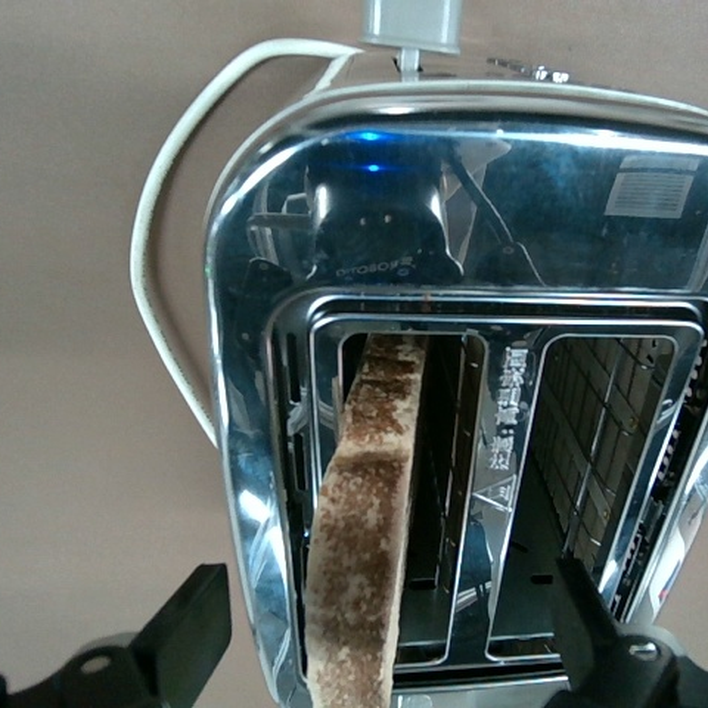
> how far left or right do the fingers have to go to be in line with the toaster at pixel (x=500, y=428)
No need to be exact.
Right 3 cm.
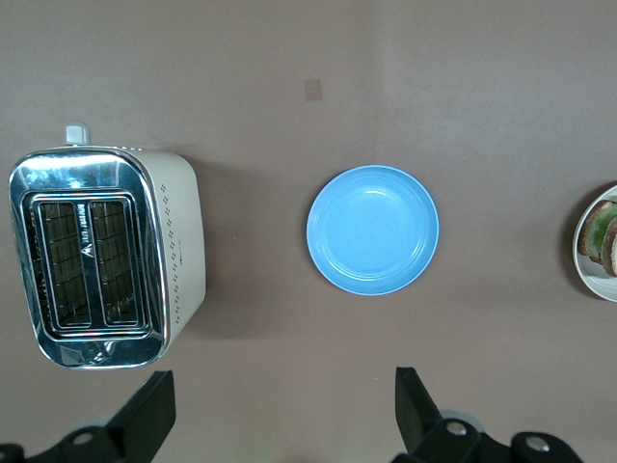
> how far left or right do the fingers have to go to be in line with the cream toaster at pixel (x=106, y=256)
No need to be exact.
Left 22 cm.
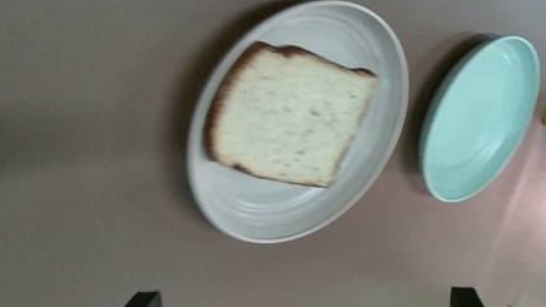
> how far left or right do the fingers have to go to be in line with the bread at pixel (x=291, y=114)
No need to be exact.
Left 3 cm.
